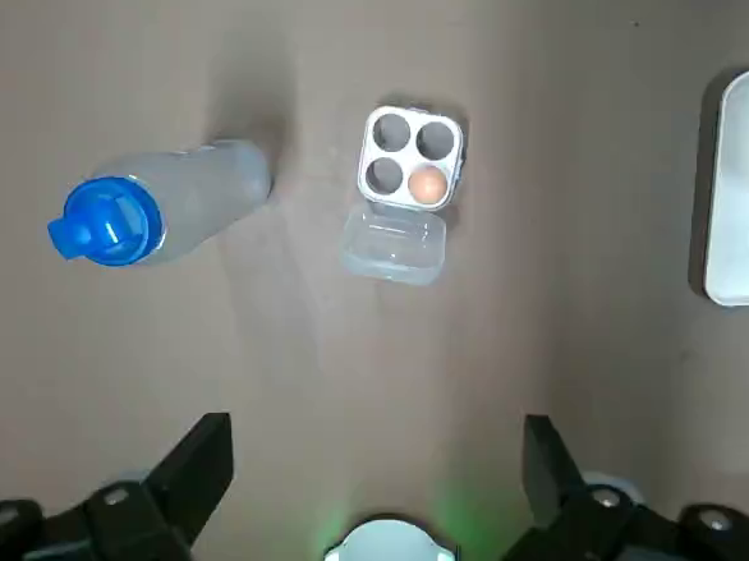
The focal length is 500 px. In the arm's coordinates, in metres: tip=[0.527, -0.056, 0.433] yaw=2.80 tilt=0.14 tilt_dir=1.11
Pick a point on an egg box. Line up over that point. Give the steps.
Egg box: pixel (407, 139)
Going straight down, the gripper lands at: (411, 210)
Offset right in the picture ≈ -0.005 m
Offset up in the picture ≈ 0.076 m
Picture right, in the arm's axes = (cos(yaw), sin(yaw)) = (cos(2.80), sin(2.80)) = (-0.942, 0.335)
Picture up, in the arm's axes = (-sin(yaw), cos(yaw)) = (-0.335, -0.942)
Move = offset right × picture right + offset up × picture up = -0.005 × (-0.942, 0.335) + 0.076 × (-0.335, -0.942) = (-0.021, -0.073) m
New position = tip + move = (0.527, -0.056) + (-0.021, -0.073) = (0.506, -0.129) m
Distance to move = √((-0.021)² + (-0.073)²) = 0.076 m
Lined up before moving (within 0.02 m)? 0.076 ≥ 0.02, so no
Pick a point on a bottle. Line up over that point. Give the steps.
Bottle: pixel (147, 206)
Going straight down, the gripper lands at: (411, 210)
Offset right in the picture ≈ -0.181 m
Offset up in the picture ≈ 0.038 m
Picture right, in the arm's axes = (cos(yaw), sin(yaw)) = (cos(2.80), sin(2.80)) = (-0.942, 0.335)
Picture up, in the arm's axes = (-sin(yaw), cos(yaw)) = (-0.335, -0.942)
Move = offset right × picture right + offset up × picture up = -0.181 × (-0.942, 0.335) + 0.038 × (-0.335, -0.942) = (0.158, -0.096) m
New position = tip + move = (0.527, -0.056) + (0.158, -0.096) = (0.685, -0.152) m
Distance to move = √(0.158² + (-0.096)²) = 0.185 m
Lined up before moving (within 0.02 m)? 0.185 ≥ 0.02, so no
